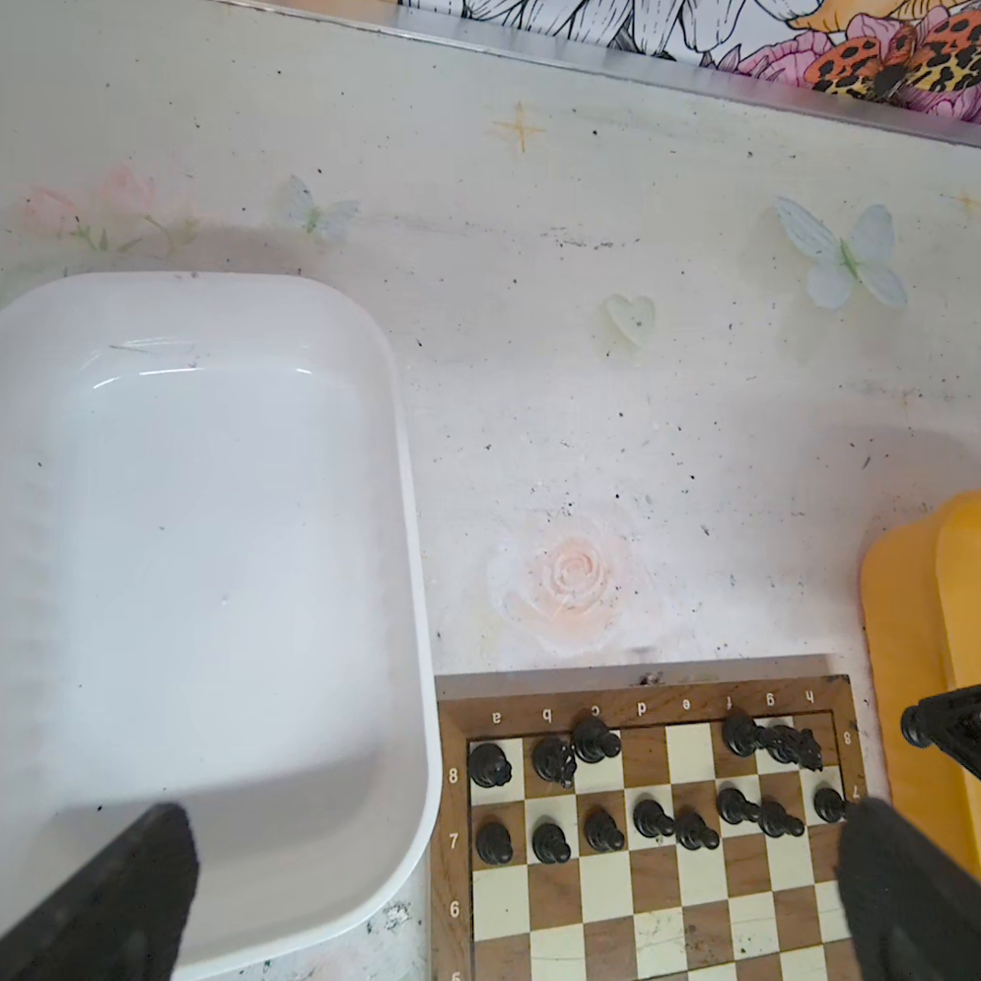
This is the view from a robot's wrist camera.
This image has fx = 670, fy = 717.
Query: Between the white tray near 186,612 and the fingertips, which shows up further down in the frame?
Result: The fingertips are further down in the frame.
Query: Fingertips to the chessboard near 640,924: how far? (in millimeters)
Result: The gap is 272 millimeters.
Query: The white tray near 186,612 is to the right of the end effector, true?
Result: nope
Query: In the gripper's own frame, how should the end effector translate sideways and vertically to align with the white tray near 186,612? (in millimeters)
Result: Go 150 millimeters to the left and 105 millimeters down.
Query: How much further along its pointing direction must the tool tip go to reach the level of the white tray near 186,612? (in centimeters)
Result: About 18.4 centimeters along the axis.
